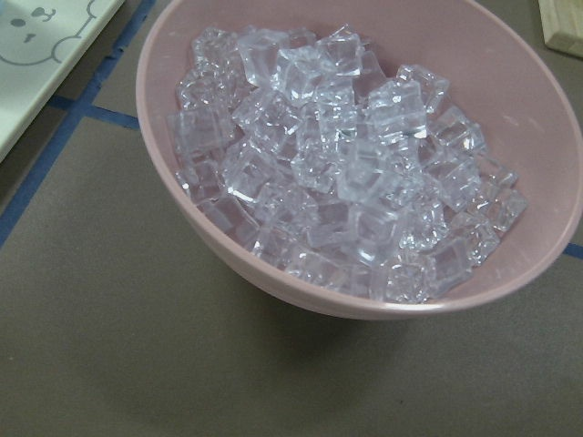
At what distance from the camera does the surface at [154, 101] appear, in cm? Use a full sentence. The range from the camera to the surface at [154, 101] is 18.4 centimeters.
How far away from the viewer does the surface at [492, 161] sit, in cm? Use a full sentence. From the viewpoint of this photo, the surface at [492, 161] is 23.0 centimeters away.
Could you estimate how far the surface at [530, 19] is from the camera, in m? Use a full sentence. The depth of the surface at [530, 19] is 0.410 meters.
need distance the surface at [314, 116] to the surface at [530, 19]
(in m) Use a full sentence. The estimated distance from the surface at [530, 19] to the surface at [314, 116] is 0.323 meters.
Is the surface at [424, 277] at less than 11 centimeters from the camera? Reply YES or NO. NO
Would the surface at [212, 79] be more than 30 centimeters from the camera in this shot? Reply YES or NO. NO
